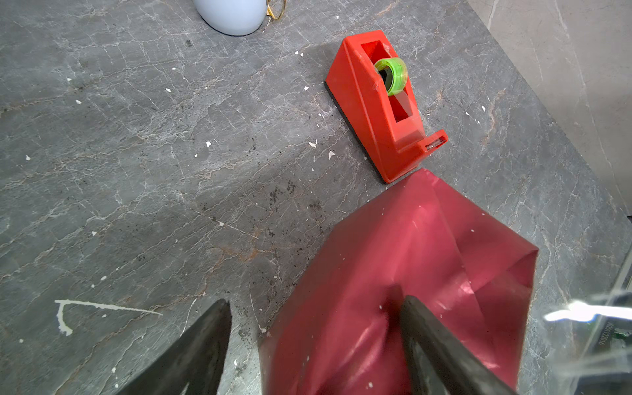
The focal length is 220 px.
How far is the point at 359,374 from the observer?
80 millimetres

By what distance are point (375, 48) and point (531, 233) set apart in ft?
1.10

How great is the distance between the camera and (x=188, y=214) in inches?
7.83

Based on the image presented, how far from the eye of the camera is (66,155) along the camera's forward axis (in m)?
0.18

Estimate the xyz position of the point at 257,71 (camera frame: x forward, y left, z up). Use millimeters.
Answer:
(269, 71, 132)

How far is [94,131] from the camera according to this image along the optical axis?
19.7 cm

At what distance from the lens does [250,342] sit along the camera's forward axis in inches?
7.20

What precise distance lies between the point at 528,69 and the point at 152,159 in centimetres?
72.3

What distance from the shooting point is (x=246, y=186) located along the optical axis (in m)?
0.22

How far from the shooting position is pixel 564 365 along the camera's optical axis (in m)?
0.27

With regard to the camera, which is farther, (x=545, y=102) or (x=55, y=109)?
(x=545, y=102)

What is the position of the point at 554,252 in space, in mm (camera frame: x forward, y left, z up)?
(325, -353, -90)

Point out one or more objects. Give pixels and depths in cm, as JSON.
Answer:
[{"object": "tabletop", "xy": [171, 171], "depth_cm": 20.6}]

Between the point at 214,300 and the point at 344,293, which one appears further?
the point at 214,300

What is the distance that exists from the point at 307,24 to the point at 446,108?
0.25 m

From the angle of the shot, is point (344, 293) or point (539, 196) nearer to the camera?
point (344, 293)

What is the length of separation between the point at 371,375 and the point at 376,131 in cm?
21.6

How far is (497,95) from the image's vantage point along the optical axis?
412 millimetres
